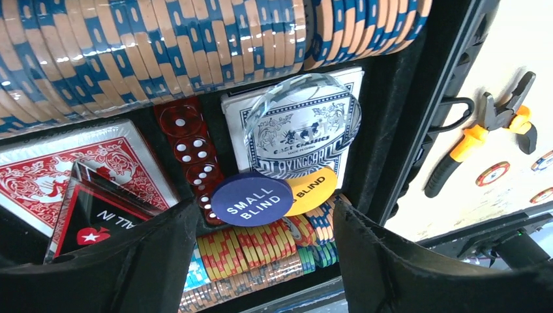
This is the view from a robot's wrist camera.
(1) nearer the camera? pixel x=426, y=180 or pixel x=150, y=107
Solution: pixel x=150, y=107
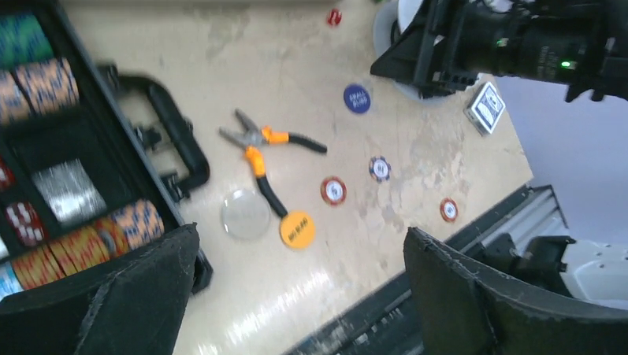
(2) nearer the camera? pixel x=387, y=151 or pixel x=495, y=309
Solution: pixel x=495, y=309
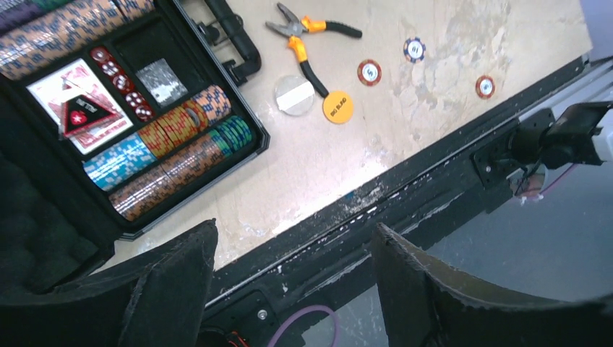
(3) nearer the camera? pixel x=115, y=19 or pixel x=589, y=78
Solution: pixel x=115, y=19
